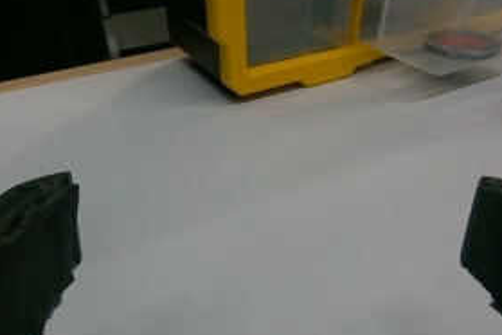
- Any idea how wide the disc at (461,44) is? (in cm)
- About 2.2 centimeters.
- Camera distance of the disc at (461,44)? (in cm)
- About 29.5 centimeters.
